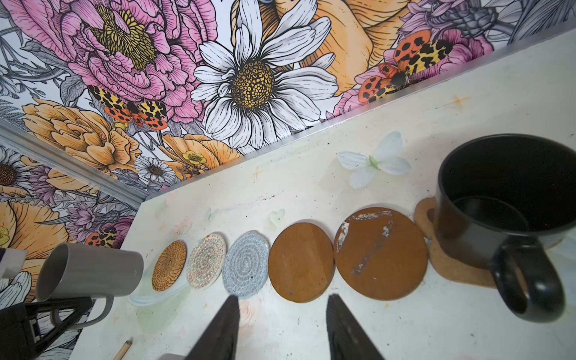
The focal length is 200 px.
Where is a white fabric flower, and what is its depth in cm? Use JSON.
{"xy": [261, 105], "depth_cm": 44.1}
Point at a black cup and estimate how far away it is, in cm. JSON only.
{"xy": [505, 214], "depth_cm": 20.7}
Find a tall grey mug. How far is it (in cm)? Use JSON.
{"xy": [82, 270], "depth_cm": 29.0}
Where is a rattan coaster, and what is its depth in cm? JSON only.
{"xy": [171, 261], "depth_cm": 47.3}
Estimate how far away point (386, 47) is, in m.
0.341
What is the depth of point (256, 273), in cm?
33.6
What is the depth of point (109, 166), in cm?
65.1
